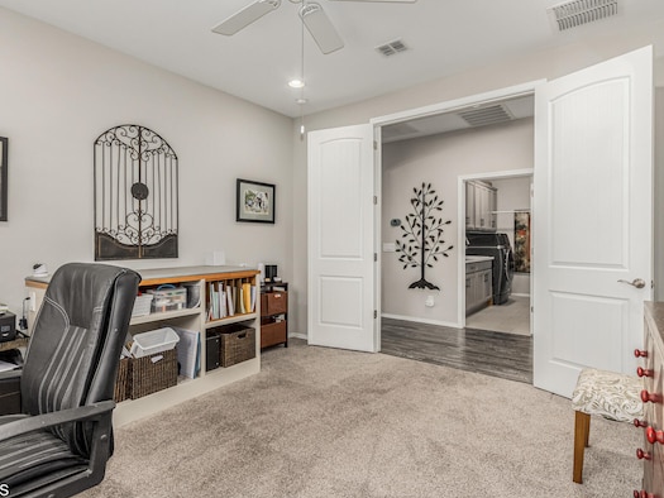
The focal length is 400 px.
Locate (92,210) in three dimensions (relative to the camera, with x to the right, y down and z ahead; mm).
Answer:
(-1838, -297, 2995)

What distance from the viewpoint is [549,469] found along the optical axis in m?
2.01

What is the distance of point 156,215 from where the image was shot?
3.41 m

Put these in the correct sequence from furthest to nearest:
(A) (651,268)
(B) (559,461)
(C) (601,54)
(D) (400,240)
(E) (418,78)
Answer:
(D) (400,240) > (E) (418,78) > (C) (601,54) > (A) (651,268) > (B) (559,461)

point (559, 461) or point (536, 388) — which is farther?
point (536, 388)

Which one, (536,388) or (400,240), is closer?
(536,388)

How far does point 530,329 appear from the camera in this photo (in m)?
5.09

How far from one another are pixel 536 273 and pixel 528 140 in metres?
2.43

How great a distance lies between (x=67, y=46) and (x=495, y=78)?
133 inches

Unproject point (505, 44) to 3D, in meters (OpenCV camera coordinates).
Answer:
(1.35, -1.60, 3.11)

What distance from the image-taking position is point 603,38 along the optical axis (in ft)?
9.69

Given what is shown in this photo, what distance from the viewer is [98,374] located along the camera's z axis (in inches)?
51.4

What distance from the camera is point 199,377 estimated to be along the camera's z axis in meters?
2.96

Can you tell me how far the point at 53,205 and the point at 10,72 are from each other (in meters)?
0.89

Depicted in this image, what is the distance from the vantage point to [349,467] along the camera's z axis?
2.02 metres

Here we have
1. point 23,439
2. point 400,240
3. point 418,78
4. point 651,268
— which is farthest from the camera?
point 400,240

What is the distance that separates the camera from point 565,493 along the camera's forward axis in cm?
182

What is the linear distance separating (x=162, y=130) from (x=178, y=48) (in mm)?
709

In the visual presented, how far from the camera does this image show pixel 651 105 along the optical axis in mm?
2463

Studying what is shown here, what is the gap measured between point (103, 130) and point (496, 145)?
4.36 metres

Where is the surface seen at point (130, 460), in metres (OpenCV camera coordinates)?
(-1.05, 1.11, 2.06)

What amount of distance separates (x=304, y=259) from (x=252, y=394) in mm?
2107

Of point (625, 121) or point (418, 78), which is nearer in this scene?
point (625, 121)
